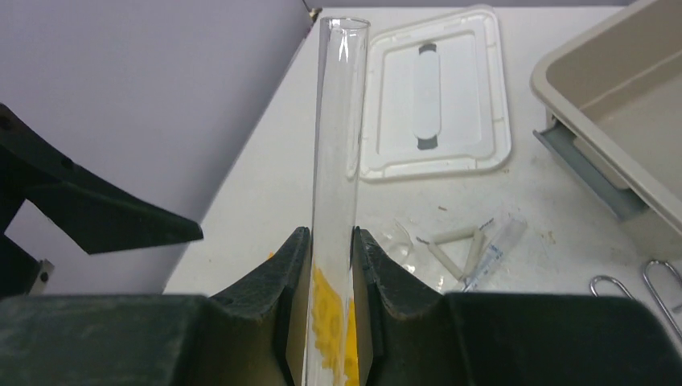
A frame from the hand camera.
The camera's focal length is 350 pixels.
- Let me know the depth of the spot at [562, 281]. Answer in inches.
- The camera is 14.7 inches from the spot at [562, 281].
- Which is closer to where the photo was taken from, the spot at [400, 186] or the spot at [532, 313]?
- The spot at [532, 313], I think.
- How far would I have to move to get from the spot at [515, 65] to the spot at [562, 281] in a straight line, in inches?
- Around 12.1 inches.
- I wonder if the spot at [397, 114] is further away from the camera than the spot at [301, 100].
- no
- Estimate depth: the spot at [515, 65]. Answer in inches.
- The camera is 19.7 inches from the spot at [515, 65].
